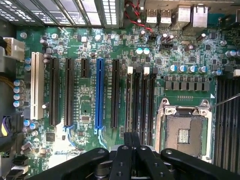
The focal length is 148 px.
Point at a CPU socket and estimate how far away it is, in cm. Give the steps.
Location: (184, 130)
Endpoints: (155, 128), (211, 130)
Size in pixels = sqrt((211 - 155)^2 + (130 - 128)^2) = 56 px
True size ≈ 7.8 cm
Distance = focal length * true size / size in pixels = 148 * 7.8 / 56 = 20.6 cm
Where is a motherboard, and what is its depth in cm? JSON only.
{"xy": [86, 112], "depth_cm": 20.1}
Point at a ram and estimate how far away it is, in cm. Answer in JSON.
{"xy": [129, 108], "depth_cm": 20.0}
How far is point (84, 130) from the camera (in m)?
0.202
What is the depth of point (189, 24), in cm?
17.6
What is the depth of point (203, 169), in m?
0.080
